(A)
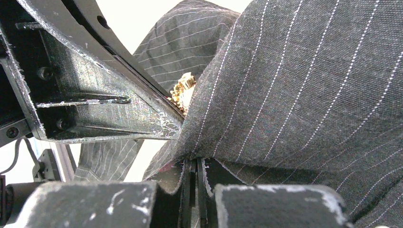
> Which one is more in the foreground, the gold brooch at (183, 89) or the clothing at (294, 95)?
That would be the clothing.
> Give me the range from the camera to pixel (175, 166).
Pixel (175, 166) sits about 9.3 centimetres away.
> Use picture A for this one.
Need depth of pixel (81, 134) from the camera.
Somewhere near 12.0 centimetres.
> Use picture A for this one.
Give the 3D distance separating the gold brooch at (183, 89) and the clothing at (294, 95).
Looks like 5.7 centimetres.
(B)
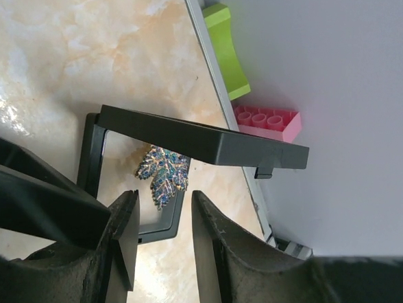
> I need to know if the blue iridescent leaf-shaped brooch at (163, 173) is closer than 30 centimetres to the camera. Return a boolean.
True
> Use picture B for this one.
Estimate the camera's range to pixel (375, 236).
Depth: 33.6 centimetres.
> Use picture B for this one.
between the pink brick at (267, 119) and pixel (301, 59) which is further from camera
The pink brick at (267, 119) is the farther one.
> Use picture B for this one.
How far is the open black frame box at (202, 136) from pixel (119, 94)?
Approximately 8.0 centimetres.
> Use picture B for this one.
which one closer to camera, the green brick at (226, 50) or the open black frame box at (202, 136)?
It's the open black frame box.
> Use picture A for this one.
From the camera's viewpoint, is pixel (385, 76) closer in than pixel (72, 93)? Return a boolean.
True
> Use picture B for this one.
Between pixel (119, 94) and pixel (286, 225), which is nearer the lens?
That would be pixel (119, 94).
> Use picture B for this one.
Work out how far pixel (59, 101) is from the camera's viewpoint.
The depth is 12.8 centimetres.
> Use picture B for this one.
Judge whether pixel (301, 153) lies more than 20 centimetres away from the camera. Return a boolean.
False
